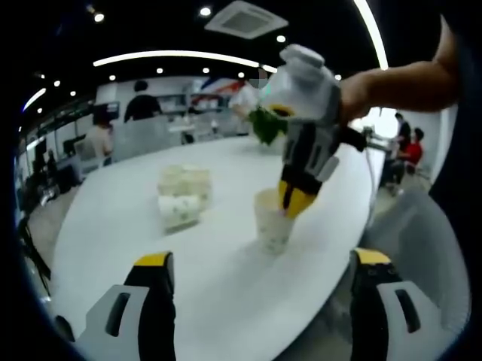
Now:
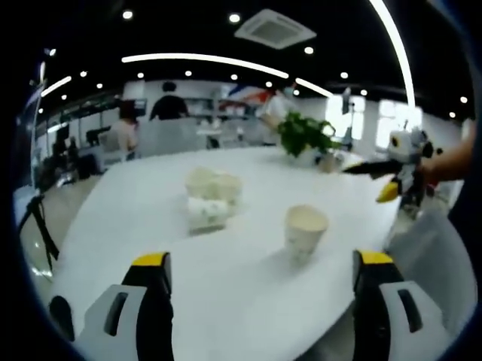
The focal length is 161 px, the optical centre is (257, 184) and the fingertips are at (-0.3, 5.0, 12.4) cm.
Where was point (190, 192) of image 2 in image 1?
[161, 191]
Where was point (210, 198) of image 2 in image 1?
[181, 194]
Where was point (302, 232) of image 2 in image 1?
[273, 220]
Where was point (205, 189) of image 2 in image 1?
[176, 186]
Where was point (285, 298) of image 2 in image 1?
[263, 290]
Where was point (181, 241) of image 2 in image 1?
[158, 242]
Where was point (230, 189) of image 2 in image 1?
[200, 184]
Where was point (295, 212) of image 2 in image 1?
[263, 200]
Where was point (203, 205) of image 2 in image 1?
[174, 202]
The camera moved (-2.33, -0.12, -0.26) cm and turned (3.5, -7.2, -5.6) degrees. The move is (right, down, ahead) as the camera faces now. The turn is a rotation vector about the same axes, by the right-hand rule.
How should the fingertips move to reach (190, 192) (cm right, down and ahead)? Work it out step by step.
Same point in image 1: (161, 191)
Lens distortion: too large to triangulate
Estimated depth ≈ 34.4 cm
Right of the camera ≈ -15.3 cm
Down from the camera ≈ 1.6 cm
From the fingertips = (right, down, depth) - fingertips = (-15.3, 1.6, 34.4) - (-0.3, 5.0, 12.4) = (-15.0, -3.4, 22.0) cm
Between the fingers? no
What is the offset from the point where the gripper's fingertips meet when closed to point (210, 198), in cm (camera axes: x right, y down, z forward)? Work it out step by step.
Same point in image 1: (181, 194)
Lens distortion: small
Corrected for the turn = (181, 194) rotated by (-3.5, 7.2, 5.6) degrees = (203, 197)
Shift in x = 203 - 210 = -7 px, too small to triangulate
Estimated depth ≈ 34.8 cm
Right of the camera ≈ -10.4 cm
Down from the camera ≈ 2.9 cm
From the fingertips = (right, down, depth) - fingertips = (-10.4, 2.9, 34.8) - (-0.3, 5.0, 12.4) = (-10.1, -2.1, 22.4) cm
Between the fingers? no
